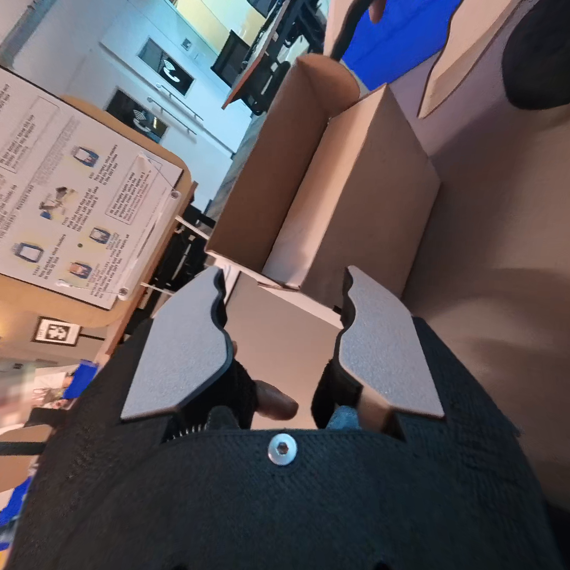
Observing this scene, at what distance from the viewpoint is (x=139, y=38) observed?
12.557 feet

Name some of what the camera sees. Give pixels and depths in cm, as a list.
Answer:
- brown cardboard mailer box (354, 200): 15.5 cm
- blue bin (401, 40): 29.7 cm

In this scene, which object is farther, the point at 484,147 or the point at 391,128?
the point at 484,147

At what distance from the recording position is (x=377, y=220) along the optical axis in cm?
17.0

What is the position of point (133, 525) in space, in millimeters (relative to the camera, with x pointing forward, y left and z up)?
(40, 25, -40)

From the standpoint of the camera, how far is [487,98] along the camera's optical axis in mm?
218

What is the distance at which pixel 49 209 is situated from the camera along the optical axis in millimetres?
377

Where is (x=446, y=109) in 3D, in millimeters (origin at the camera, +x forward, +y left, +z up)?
(250, -168, 184)

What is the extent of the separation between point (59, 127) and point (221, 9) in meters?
5.695

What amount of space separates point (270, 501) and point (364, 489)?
17mm

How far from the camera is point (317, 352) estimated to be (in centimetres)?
24.6

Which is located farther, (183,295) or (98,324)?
(98,324)

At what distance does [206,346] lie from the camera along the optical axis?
7.8 centimetres

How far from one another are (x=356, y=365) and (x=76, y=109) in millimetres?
578

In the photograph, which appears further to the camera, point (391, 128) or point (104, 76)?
point (104, 76)

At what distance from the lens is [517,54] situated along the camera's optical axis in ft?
0.639

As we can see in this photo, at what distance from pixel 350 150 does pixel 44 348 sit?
17.176 feet

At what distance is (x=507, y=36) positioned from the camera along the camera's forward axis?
230 millimetres
